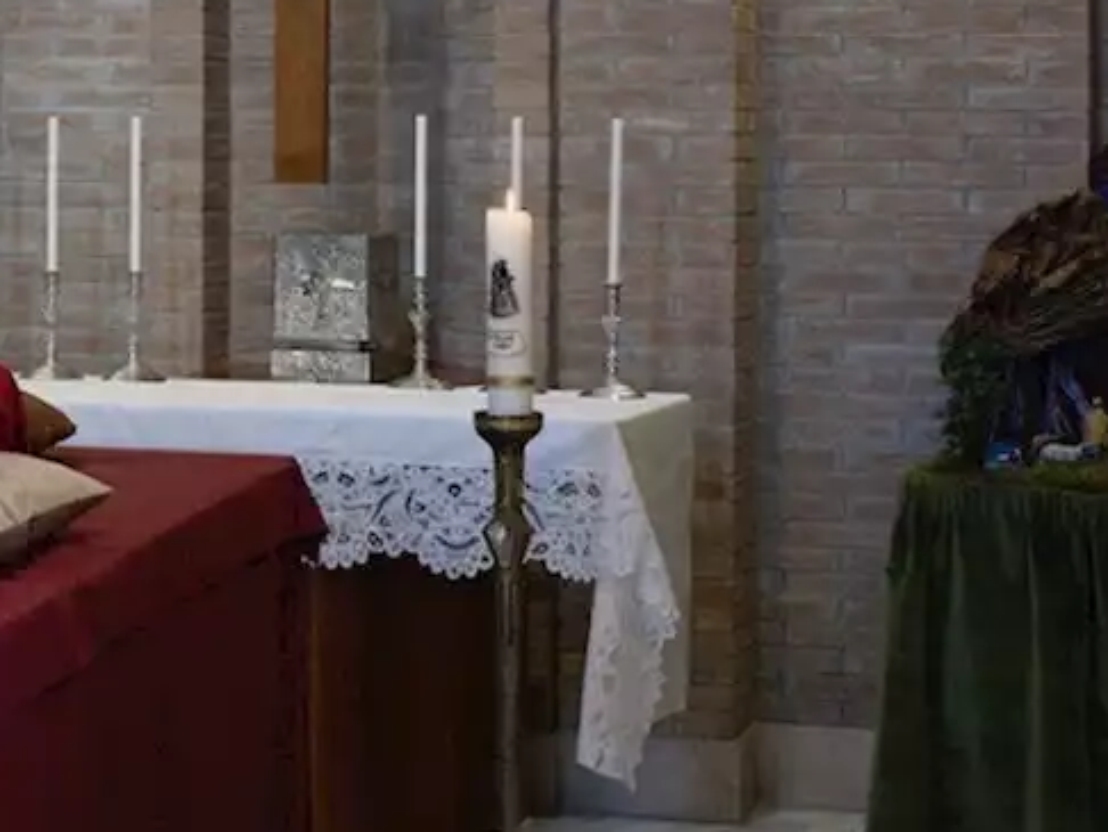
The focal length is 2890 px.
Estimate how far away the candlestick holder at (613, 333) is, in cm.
695.3
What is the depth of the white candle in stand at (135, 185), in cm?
725.0
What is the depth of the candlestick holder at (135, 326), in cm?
727.0
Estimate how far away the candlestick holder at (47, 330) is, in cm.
730.1
